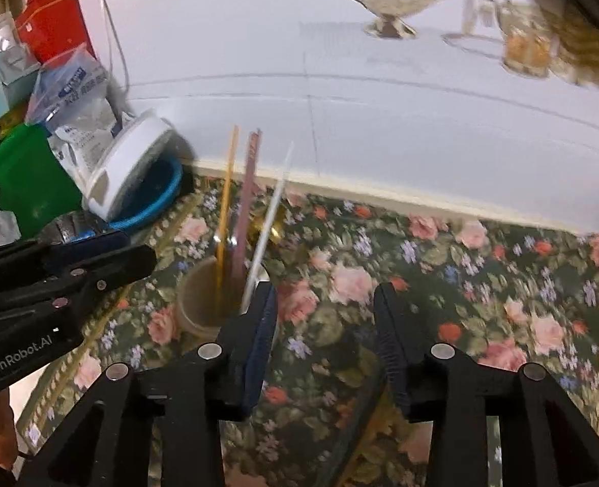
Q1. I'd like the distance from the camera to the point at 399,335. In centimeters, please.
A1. 8.7 cm

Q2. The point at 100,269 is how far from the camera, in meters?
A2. 0.132 m

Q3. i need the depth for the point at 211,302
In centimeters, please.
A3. 32.1 cm

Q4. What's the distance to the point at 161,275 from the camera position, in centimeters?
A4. 42.7 cm

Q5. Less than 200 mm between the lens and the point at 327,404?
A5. no

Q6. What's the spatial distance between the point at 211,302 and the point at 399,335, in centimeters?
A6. 26.7 cm

